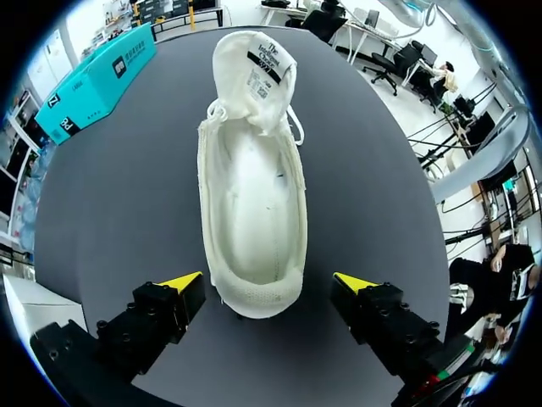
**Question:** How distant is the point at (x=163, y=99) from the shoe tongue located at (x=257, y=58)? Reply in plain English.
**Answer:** The direct distance between the shoe tongue located at (x=257, y=58) and the point at (x=163, y=99) works out to 296 mm.

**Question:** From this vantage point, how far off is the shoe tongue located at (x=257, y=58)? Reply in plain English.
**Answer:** The distance from the camera to the shoe tongue located at (x=257, y=58) comes out to 93 mm.

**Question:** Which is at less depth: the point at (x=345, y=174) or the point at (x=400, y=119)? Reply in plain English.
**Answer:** In the comparison between the point at (x=345, y=174) and the point at (x=400, y=119), the closer to the camera is the point at (x=345, y=174).

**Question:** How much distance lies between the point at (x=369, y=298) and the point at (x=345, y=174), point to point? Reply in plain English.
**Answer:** The point at (x=369, y=298) and the point at (x=345, y=174) are 209 mm apart.

